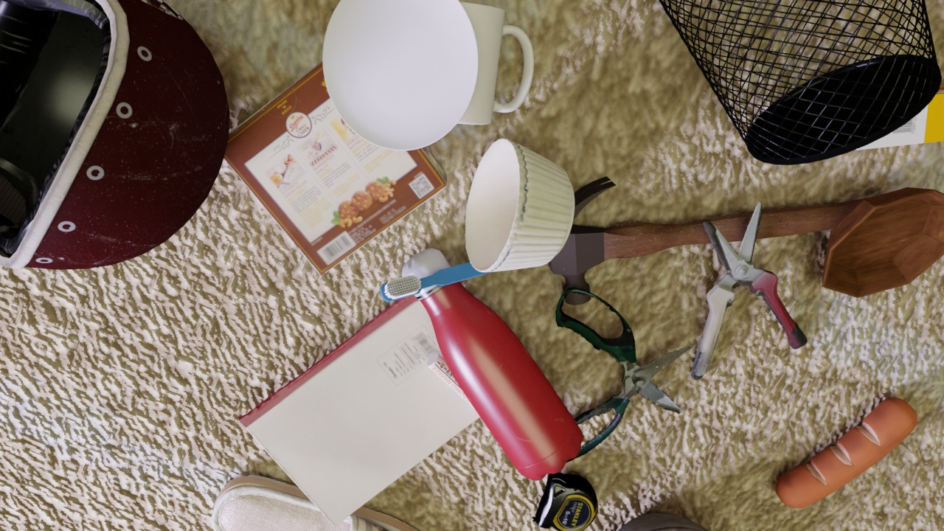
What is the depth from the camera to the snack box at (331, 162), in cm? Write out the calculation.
Opposite edges: (277, 95), (387, 227)
Real span parallel to the image plane ≈ 15.2 cm
Span in the image = √((387 - 277)² + (227 - 95)²) = 172 px
Focal length ≈ 680 px
Depth = focal length × real span / span in the image = 680 × 15.2 / 172 = 60.1 cm
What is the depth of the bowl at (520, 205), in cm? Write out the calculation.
Opposite edges: (507, 139), (507, 271)
Real span parallel to the image plane ≈ 11.4 cm
Span in the image = 271 - 139 = 132 px
Depth = focal length × real span / span in the image = 680 × 11.4 / 132 = 58.7 cm
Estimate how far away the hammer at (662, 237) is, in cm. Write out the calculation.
Opposite edges: (559, 274), (857, 202)
Real span parallel to the image plane ≈ 28.9 cm
Span in the image = √((857 - 559)² + (274 - 202)²) = 307 px
Depth = focal length × real span / span in the image = 680 × 28.9 / 307 = 64.0 cm
